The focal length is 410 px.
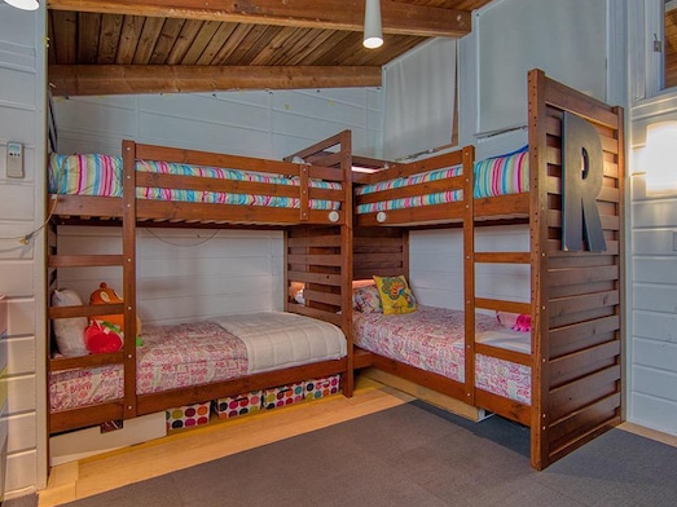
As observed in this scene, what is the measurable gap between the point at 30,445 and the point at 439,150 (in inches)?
153

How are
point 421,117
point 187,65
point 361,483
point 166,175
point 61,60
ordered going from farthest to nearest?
point 421,117 → point 187,65 → point 61,60 → point 166,175 → point 361,483

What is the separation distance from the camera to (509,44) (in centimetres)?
350

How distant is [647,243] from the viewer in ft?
8.88

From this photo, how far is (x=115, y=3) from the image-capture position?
2.17 meters

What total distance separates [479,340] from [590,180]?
1134mm

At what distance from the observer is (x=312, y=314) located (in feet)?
11.9

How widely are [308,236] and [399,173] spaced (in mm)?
1025

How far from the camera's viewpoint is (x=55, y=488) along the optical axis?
1941 millimetres

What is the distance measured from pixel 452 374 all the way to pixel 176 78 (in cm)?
322

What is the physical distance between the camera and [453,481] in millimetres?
2055

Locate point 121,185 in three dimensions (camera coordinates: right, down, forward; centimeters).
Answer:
(-126, -39, 231)

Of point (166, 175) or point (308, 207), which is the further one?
point (308, 207)

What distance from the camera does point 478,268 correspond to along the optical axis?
3.72 metres

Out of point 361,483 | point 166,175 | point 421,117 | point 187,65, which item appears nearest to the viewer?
point 361,483

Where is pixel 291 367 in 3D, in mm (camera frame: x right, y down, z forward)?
(-339, 813, 2913)

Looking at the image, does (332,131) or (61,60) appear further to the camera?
(332,131)

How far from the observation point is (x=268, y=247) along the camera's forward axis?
399 centimetres

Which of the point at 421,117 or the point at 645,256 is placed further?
the point at 421,117

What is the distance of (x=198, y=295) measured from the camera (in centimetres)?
360

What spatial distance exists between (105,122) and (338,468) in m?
3.05

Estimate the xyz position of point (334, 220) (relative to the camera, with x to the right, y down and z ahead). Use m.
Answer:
(-0.04, -0.25, 3.18)

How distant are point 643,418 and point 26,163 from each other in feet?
12.6
